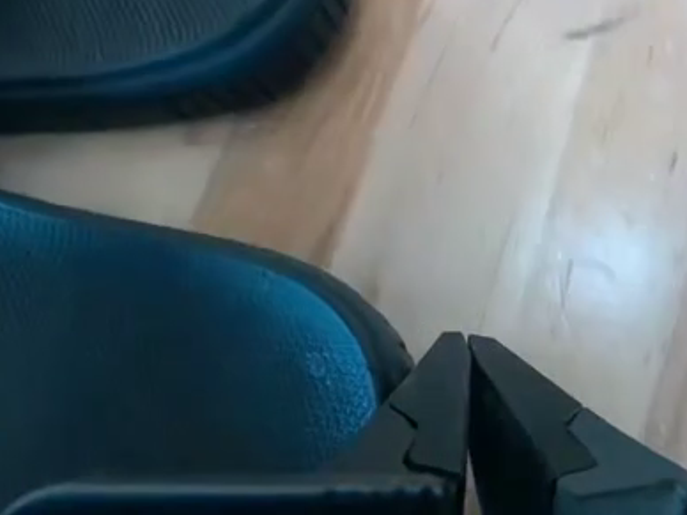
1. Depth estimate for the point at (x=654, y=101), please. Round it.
13 centimeters.
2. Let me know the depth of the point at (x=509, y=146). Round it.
14 centimeters.
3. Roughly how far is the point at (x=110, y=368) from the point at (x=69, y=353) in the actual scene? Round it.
1 centimeter.
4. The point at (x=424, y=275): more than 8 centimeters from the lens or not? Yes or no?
Yes.
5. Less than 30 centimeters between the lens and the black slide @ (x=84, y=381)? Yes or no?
Yes.
